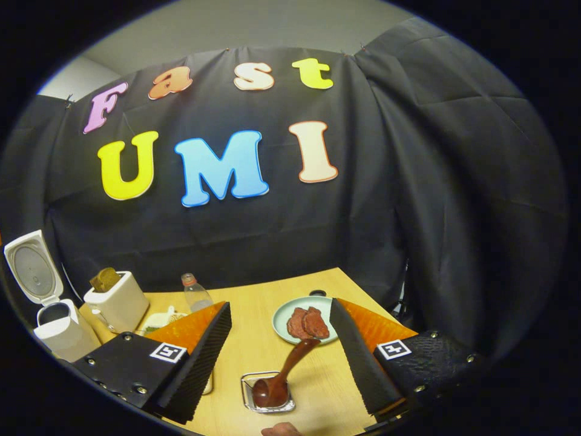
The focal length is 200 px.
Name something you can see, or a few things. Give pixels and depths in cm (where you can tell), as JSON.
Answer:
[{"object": "plastic bottle", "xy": [195, 293], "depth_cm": 35.3}, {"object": "dark wooden spoon", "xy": [284, 372]}, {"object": "wire chopstick holder", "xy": [249, 388]}, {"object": "cooker", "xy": [63, 331]}, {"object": "wooden table", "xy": [248, 346], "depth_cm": 36.0}]

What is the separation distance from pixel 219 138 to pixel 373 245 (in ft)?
2.68

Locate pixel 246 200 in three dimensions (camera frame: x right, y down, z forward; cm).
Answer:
(-16.7, -7.8, 72.8)

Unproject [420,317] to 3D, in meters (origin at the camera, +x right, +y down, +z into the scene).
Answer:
(0.567, 0.474, 0.591)

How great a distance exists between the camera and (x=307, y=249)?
31.44 inches

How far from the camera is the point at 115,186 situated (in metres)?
0.56

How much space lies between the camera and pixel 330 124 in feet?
2.54

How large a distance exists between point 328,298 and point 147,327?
0.55 m

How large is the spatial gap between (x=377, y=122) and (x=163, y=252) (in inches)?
45.61

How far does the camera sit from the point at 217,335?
0.319 feet

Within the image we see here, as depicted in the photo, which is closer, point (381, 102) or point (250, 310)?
point (250, 310)

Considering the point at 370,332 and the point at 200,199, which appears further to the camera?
the point at 200,199

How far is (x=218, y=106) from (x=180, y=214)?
0.54 m

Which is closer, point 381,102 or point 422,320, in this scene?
point 422,320

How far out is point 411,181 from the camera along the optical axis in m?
0.67

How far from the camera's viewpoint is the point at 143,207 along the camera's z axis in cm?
61.6

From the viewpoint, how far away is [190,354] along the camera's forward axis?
62 millimetres

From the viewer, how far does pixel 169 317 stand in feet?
1.44
